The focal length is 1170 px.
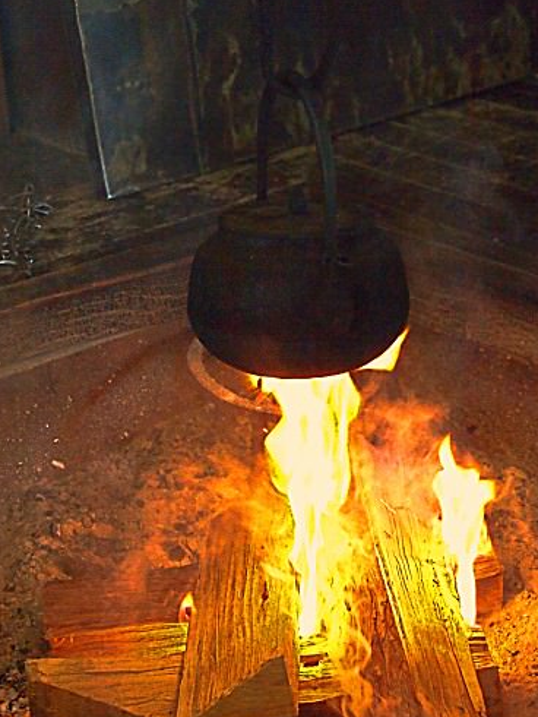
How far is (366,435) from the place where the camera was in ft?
7.17

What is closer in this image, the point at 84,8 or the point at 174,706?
the point at 174,706

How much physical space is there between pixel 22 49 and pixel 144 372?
1851mm

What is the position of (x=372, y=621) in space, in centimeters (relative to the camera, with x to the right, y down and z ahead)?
(14, 36, 161)

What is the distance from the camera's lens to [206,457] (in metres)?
2.15

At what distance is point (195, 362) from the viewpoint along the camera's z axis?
223cm

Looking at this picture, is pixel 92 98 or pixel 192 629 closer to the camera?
pixel 192 629

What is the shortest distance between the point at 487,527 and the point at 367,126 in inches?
69.5

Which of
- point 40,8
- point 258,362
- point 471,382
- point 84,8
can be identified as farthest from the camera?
point 40,8

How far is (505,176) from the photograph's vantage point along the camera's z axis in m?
2.93

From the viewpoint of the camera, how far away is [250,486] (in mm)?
2060

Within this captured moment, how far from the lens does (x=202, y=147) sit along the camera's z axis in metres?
3.07

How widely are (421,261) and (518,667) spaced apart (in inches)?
38.6

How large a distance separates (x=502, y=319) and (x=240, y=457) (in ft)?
1.82

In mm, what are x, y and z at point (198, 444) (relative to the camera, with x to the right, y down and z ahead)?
(-132, 159, 2175)

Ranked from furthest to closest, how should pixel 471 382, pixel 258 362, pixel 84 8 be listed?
pixel 84 8 > pixel 471 382 > pixel 258 362

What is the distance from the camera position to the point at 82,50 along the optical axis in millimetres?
2843

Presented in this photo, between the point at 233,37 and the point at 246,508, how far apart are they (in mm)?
1592

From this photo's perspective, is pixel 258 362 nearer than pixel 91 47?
Yes

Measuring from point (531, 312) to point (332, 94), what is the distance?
139cm

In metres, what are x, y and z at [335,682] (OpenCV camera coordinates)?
(0.08, 0.41, 1.48)

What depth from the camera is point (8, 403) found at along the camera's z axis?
2007mm

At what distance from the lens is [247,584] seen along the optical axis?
1.64m
